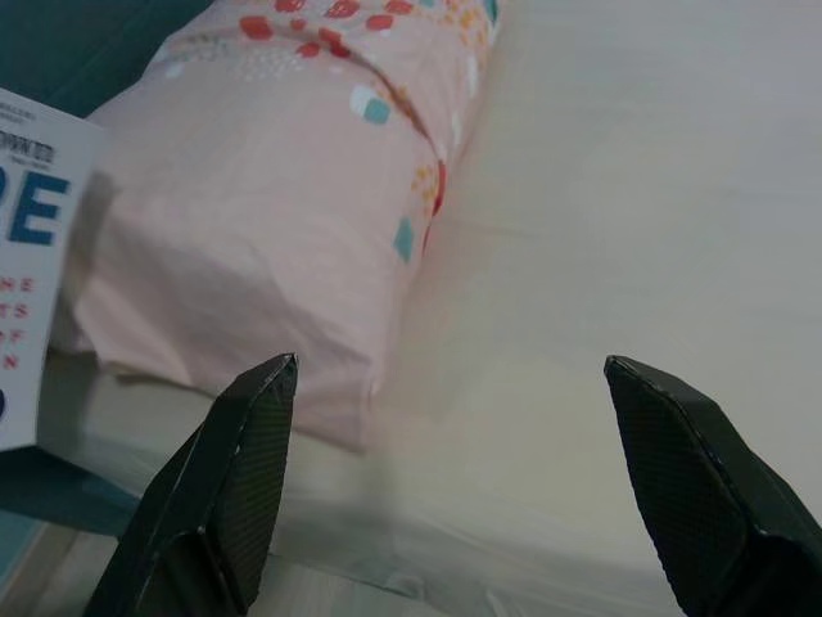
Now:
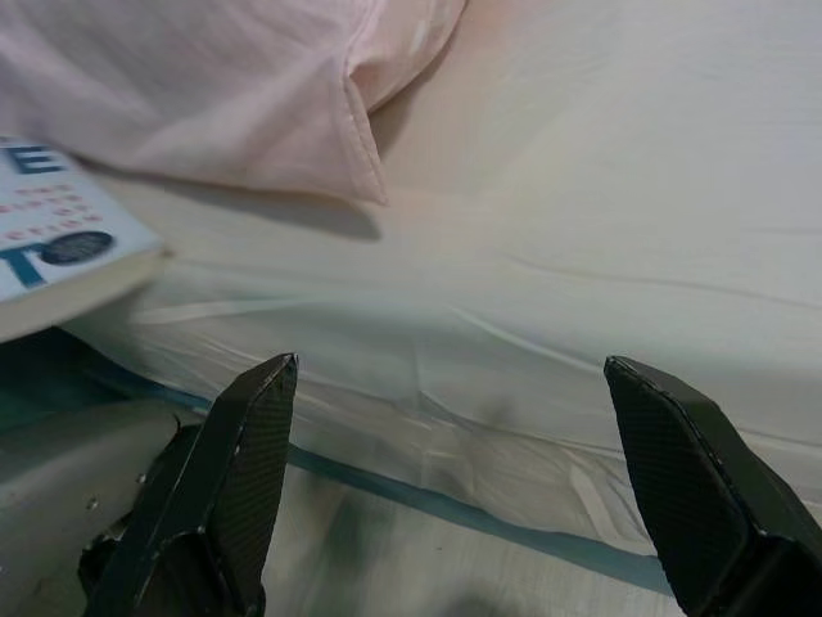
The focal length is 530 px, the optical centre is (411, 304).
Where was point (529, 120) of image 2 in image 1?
[462, 384]
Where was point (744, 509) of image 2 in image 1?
on the gripper
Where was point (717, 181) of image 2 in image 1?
[565, 445]
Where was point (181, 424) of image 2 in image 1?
hidden
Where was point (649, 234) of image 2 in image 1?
[528, 478]
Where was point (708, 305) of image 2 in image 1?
[557, 527]
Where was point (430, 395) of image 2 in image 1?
[401, 557]
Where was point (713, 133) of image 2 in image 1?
[565, 408]
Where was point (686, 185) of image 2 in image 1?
[549, 446]
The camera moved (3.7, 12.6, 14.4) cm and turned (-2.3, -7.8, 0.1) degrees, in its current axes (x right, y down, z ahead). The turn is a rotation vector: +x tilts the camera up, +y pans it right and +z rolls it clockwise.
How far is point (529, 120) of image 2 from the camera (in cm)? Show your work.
In image 1: (462, 384)
Lens distortion: small
Corrected for the turn = (462, 384) rotated by (2.3, 7.8, -0.1) degrees = (536, 364)
Shift in y = 364 − 120 = 244 px
Pixels from centre = 364 − 304 = 60 px
Depth = (focal length × move down − pixels from centre × move ahead) / shift = (530 × 12.6 − 60 × 14.4) / 244 = (6678 − 864) / 244 = 5814 / 244 = 23.8 cm
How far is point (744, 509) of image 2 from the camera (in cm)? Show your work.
In image 1: it moves with the camera, so can't triangulate
Estimated depth ≈ 6.8 cm
